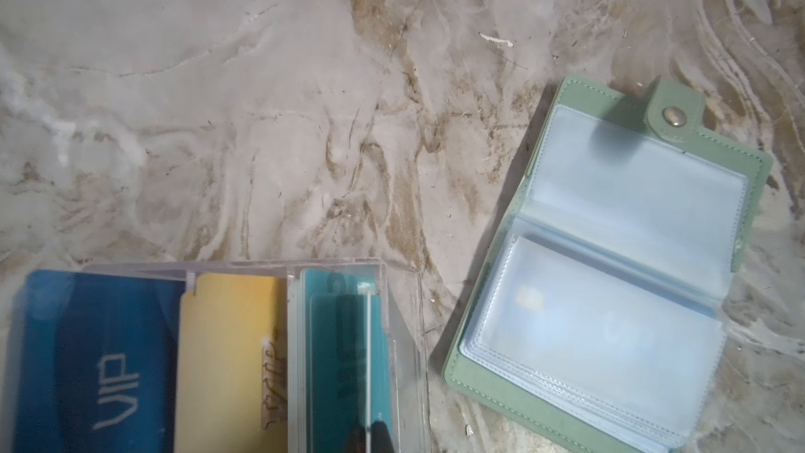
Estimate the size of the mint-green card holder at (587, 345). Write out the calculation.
True size ≈ 16.1 cm
Edge pixels: (550, 439), (693, 90)
Size in the image = sqrt((693 - 550)^2 + (439 - 90)^2) = 377 px
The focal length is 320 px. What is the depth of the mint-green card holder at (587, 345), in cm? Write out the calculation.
Distance from the camera = focal length * true size / size in the image = 320 * 16.1 / 377 = 13.7 cm
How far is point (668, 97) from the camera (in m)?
0.14
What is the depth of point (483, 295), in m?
0.15
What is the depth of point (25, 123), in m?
0.19
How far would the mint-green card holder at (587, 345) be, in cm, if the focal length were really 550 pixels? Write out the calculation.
Distance from the camera = focal length * true size / size in the image = 550 * 16.1 / 377 = 23.5 cm
